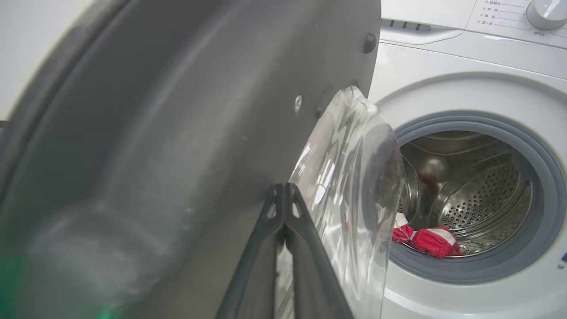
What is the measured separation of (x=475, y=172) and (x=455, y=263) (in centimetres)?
39.0

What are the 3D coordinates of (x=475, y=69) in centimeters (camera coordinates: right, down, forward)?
(30.7, -16.5, 33.0)

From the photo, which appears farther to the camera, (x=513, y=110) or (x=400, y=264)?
(x=400, y=264)

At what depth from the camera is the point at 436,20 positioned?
1.083 ft

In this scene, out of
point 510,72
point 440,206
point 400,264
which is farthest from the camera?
point 440,206

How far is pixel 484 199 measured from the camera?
66.7 centimetres

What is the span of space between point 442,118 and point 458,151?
409mm

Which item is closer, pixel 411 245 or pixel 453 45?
pixel 453 45

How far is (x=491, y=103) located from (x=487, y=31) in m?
0.111

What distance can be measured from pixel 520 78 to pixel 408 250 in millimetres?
385

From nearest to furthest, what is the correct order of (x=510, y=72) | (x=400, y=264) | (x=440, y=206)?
(x=510, y=72) → (x=400, y=264) → (x=440, y=206)

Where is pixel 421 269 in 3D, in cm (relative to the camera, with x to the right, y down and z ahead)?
(29.7, 20.9, 46.0)

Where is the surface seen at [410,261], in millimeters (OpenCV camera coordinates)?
(279, 195, 469)

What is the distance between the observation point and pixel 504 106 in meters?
0.331

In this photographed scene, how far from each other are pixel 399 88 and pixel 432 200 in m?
0.525

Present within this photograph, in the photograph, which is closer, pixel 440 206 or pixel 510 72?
pixel 510 72

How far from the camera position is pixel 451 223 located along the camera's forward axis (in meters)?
0.712

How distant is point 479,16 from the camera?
30.2cm

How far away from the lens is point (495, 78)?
324 mm

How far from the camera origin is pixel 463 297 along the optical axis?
0.424m

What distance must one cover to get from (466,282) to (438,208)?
37.1 cm

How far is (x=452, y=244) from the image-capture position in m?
0.483

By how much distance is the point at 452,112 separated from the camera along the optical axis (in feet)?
1.213
